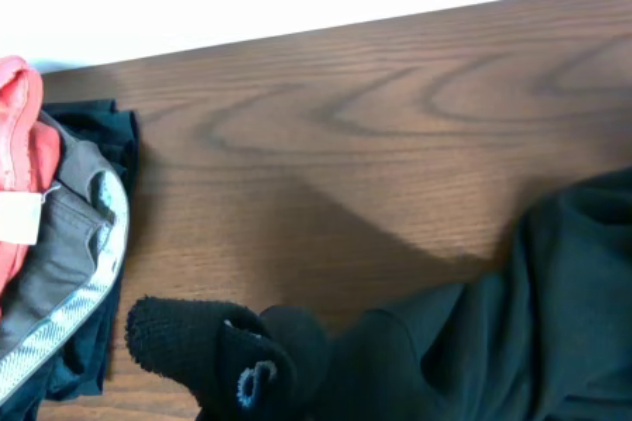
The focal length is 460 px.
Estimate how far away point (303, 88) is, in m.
0.428
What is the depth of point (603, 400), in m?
0.311
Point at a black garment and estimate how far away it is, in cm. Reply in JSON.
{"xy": [510, 386], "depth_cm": 30.9}
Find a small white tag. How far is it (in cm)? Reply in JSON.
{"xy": [13, 223], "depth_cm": 28.3}
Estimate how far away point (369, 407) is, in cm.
30.0
